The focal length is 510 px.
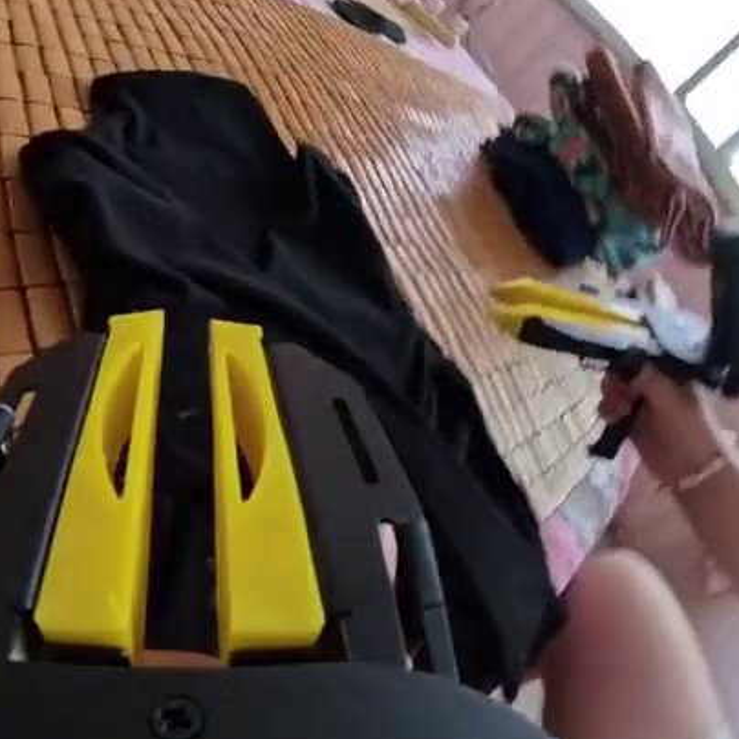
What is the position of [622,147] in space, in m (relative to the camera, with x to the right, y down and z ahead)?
(0.514, -0.396, 0.910)

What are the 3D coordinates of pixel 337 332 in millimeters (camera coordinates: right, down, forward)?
(-28, -33, 460)

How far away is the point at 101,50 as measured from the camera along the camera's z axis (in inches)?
16.66

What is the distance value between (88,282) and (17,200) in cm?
8.8

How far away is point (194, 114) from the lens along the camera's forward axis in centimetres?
44.4

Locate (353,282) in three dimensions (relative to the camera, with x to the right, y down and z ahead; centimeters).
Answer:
(-1.4, -8.7, 52.5)

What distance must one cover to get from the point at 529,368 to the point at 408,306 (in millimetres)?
260

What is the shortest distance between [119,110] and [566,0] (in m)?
2.440

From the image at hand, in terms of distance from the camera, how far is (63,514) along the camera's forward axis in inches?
2.63

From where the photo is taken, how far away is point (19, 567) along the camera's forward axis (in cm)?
5.7

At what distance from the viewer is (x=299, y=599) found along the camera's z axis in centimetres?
6.9

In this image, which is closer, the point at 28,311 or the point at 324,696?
the point at 324,696

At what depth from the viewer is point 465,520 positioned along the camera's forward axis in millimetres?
490

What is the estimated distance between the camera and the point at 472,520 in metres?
0.500

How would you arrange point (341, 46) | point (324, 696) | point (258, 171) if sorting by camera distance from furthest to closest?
point (341, 46)
point (258, 171)
point (324, 696)

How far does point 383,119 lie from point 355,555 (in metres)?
0.863

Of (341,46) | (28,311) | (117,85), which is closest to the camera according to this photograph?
(28,311)

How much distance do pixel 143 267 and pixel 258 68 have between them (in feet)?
1.550

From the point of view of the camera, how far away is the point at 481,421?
1.845 ft

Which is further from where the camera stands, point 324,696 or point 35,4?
point 35,4

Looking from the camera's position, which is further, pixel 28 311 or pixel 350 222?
pixel 350 222

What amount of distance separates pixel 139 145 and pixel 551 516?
0.623m

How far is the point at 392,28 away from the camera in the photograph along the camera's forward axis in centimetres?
117.4
